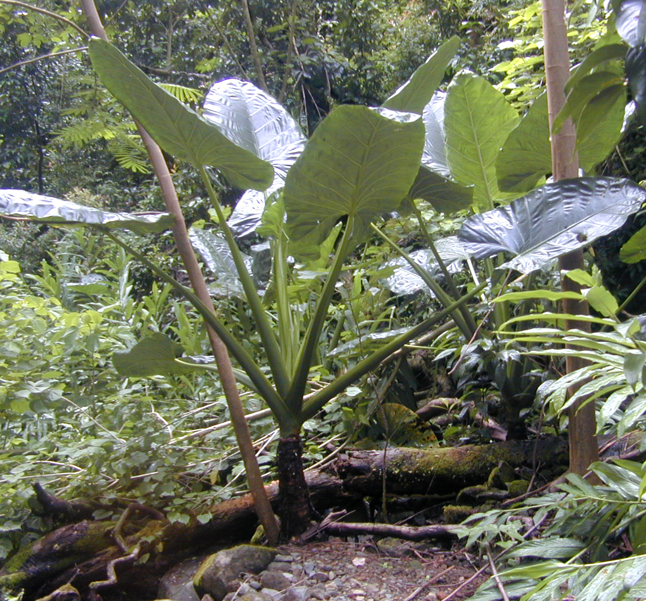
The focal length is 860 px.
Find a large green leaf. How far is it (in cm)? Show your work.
Location: (176, 121)
Endpoints: (89, 45), (265, 189)
Span in the image = sqrt((265 - 89)**2 + (189 - 45)**2) = 227 px
Real span ~ 127.4 cm
Depth = focal length * real span / span in the image = 860 * 127.4 / 227 = 482.7 cm
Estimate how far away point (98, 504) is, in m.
5.411
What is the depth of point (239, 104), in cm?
622.7
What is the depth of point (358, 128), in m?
4.519
